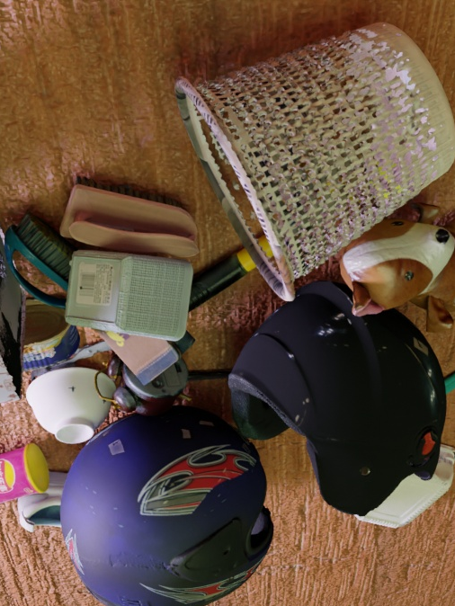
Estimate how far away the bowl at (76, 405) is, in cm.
106.9
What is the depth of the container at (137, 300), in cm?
87.1
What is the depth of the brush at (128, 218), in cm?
87.0
